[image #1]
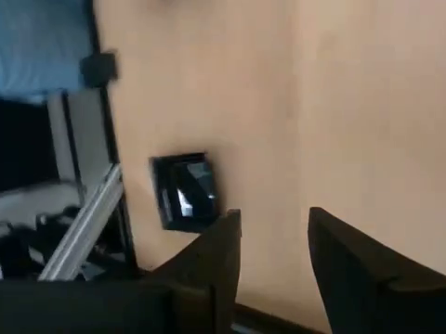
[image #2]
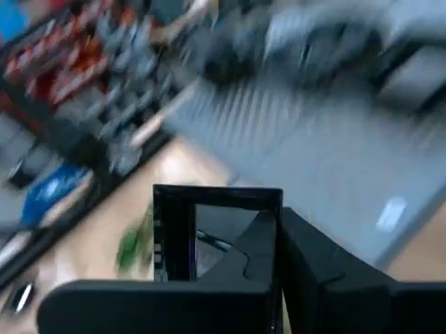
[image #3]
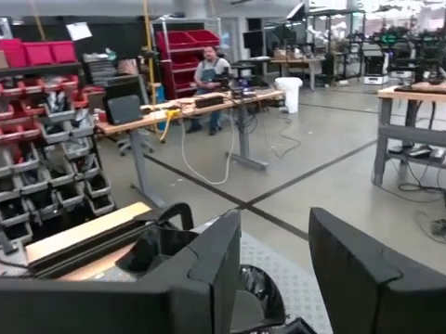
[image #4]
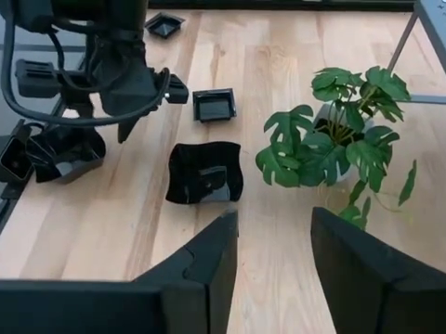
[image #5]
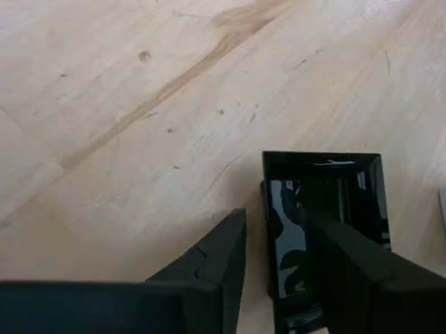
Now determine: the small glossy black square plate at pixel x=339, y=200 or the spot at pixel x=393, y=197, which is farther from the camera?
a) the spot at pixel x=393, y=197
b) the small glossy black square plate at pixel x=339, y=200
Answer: a) the spot at pixel x=393, y=197
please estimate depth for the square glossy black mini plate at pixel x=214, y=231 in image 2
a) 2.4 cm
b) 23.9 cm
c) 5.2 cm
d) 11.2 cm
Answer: d) 11.2 cm
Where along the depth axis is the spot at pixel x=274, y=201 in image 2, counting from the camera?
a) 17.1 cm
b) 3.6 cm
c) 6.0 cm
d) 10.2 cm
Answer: d) 10.2 cm
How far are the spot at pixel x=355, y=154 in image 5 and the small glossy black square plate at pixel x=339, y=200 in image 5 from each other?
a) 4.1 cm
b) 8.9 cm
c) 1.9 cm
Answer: c) 1.9 cm
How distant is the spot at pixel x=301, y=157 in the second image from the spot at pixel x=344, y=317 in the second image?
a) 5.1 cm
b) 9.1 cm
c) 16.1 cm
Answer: c) 16.1 cm
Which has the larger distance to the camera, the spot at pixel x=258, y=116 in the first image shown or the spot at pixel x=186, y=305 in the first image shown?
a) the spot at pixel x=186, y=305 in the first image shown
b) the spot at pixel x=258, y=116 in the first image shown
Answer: b) the spot at pixel x=258, y=116 in the first image shown
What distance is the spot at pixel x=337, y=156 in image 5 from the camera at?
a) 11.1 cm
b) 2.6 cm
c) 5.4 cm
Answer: a) 11.1 cm
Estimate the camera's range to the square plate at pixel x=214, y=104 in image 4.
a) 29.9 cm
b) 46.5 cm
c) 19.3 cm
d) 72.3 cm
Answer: b) 46.5 cm
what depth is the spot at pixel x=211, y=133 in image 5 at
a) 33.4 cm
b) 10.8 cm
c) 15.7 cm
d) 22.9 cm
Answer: b) 10.8 cm
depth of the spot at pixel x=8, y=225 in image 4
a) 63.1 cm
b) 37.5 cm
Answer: b) 37.5 cm
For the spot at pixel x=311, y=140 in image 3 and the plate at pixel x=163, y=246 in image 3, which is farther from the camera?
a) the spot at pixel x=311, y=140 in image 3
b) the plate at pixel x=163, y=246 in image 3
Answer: a) the spot at pixel x=311, y=140 in image 3
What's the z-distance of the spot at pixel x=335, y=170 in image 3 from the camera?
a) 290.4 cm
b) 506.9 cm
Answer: a) 290.4 cm
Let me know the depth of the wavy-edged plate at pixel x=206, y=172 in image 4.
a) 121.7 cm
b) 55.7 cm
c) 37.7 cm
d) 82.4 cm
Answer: c) 37.7 cm
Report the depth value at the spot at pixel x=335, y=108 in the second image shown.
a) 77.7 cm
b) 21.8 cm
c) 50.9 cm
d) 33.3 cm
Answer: b) 21.8 cm
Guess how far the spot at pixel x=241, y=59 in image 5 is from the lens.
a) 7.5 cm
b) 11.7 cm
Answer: b) 11.7 cm
